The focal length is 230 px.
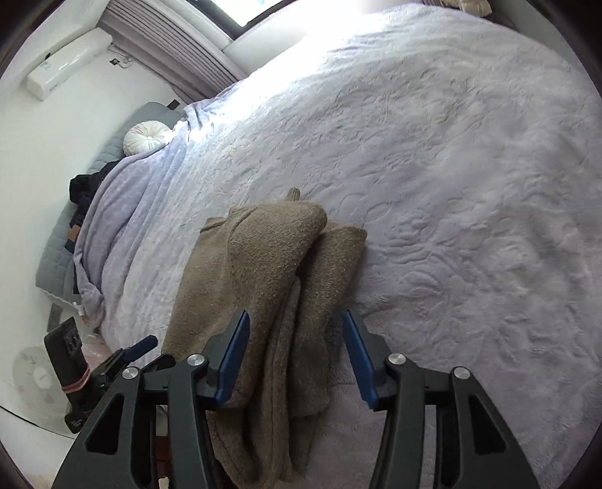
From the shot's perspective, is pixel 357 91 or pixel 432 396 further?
pixel 357 91

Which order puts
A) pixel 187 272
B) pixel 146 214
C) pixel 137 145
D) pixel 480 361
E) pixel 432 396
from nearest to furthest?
pixel 432 396 < pixel 480 361 < pixel 187 272 < pixel 146 214 < pixel 137 145

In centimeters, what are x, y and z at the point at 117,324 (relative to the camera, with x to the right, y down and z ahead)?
(-64.7, 24.4, 63.8)

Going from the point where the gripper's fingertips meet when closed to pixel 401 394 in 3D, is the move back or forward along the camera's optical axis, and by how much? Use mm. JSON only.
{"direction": "back", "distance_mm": 71}

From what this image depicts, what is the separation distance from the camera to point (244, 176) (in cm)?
44.9

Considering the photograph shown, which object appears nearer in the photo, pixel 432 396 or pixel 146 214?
pixel 432 396

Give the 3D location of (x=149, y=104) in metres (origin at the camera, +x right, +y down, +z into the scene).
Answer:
(-1.334, -1.416, 1.468)

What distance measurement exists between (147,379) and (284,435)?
0.105 meters

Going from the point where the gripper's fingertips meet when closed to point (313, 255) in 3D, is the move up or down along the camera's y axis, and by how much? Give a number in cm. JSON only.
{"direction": "up", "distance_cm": 3.8}

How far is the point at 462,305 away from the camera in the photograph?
0.404 ft

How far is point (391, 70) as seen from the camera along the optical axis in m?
0.293

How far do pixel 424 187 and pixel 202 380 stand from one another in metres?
0.224

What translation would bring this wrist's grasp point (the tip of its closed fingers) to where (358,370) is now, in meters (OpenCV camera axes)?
(0.025, 0.009, -0.045)

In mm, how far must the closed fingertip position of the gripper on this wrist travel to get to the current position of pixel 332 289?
42

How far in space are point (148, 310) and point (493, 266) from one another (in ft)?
1.990

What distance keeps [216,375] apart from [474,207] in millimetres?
209

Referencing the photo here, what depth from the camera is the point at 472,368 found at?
101 millimetres

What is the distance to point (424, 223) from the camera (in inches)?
6.71

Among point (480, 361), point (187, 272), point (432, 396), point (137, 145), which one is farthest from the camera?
point (137, 145)

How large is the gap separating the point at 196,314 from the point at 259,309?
113 millimetres

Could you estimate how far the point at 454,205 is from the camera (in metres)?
0.159

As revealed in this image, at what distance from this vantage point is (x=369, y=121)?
0.941 ft

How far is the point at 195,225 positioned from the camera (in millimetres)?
491

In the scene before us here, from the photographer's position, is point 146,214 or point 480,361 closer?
point 480,361

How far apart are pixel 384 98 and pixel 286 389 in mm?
403

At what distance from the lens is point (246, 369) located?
5.36 inches

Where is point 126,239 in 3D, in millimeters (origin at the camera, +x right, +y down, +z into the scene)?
(-755, -82, 840)
